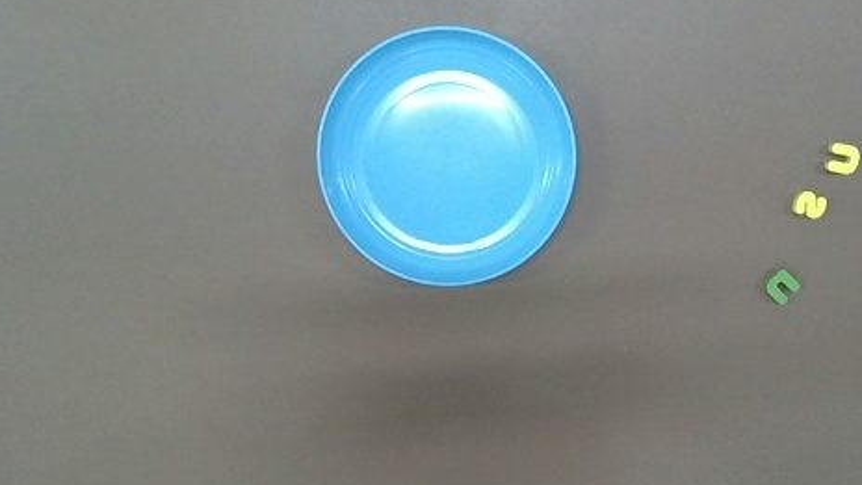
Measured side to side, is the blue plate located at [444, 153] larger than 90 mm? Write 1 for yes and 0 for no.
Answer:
1
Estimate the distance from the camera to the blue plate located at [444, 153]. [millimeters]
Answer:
566 mm.
